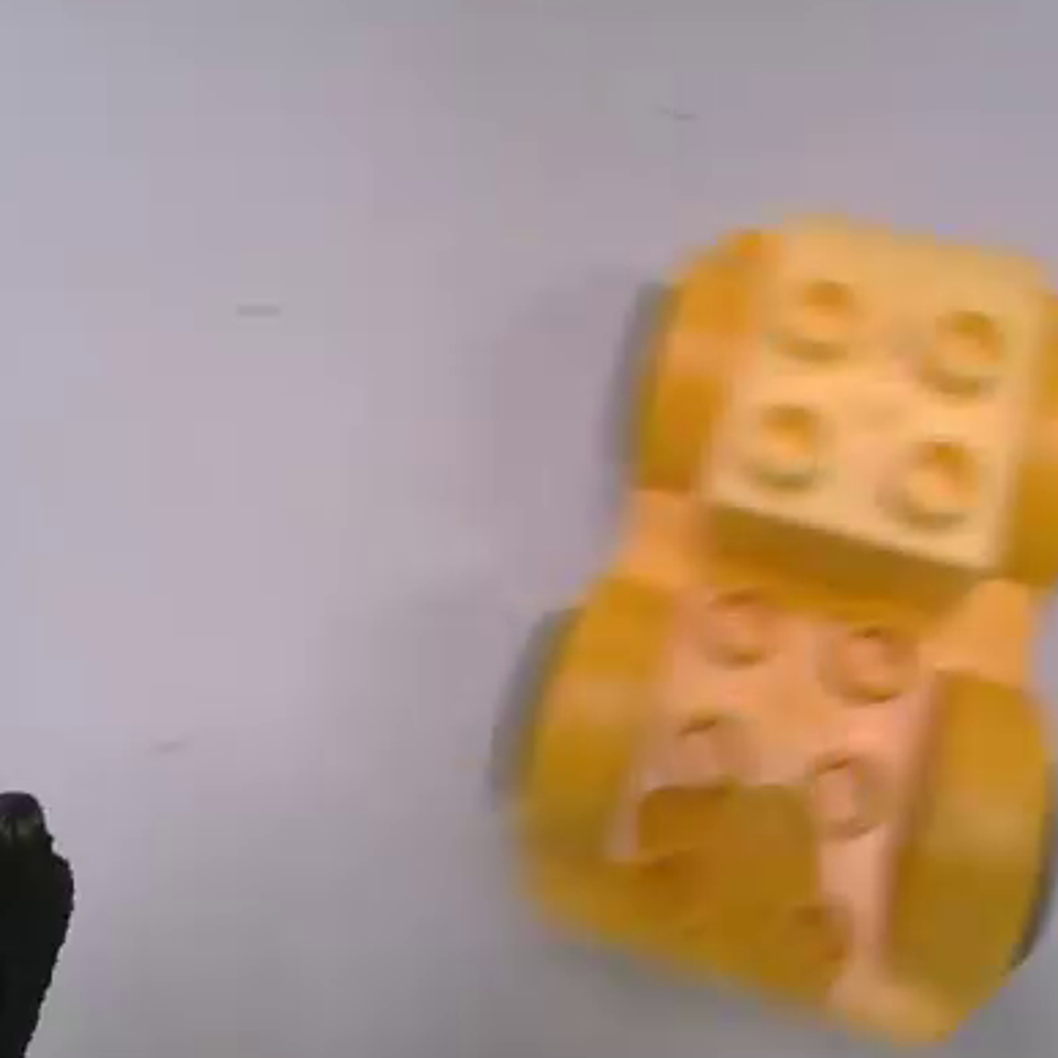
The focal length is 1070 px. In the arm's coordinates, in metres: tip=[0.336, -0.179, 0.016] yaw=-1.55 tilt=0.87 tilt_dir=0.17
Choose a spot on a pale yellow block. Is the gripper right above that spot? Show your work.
Pale yellow block: at (882, 394)
Going straight down, the gripper lands at: (610, 871)
Gap right in the picture ≈ 0.034 m
Gap up in the picture ≈ 0.050 m
Picture right, in the arm's axes = (cos(yaw), sin(yaw)) = (cos(-1.55), sin(-1.55)) = (0.021, -1.000)
Picture up, in the arm's axes = (-sin(yaw), cos(yaw)) = (1.000, 0.021)
Move = gap right × picture right + gap up × picture up = 0.034 × (0.021, -1.000) + 0.050 × (1.000, 0.021) = (0.051, -0.033) m
Goal = tip + move = (0.336, -0.179) + (0.051, -0.033) = (0.387, -0.212) m
Distance to move = √(0.051² + (-0.033)²) = 0.061 m
Lined up (within 0.02 m)? 0.061 ≥ 0.02, so no
